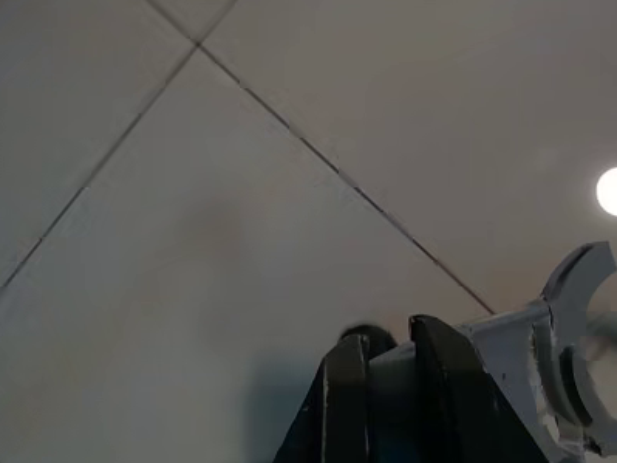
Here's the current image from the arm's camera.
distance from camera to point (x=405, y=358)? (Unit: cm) 10.8 centimetres
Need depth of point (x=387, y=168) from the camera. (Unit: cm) 63.6 centimetres
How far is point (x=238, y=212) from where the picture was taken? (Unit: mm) 662 millimetres
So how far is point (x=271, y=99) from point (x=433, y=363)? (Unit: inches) 23.6 inches
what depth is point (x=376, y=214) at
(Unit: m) 0.635 metres
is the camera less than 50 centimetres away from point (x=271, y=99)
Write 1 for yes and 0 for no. 0
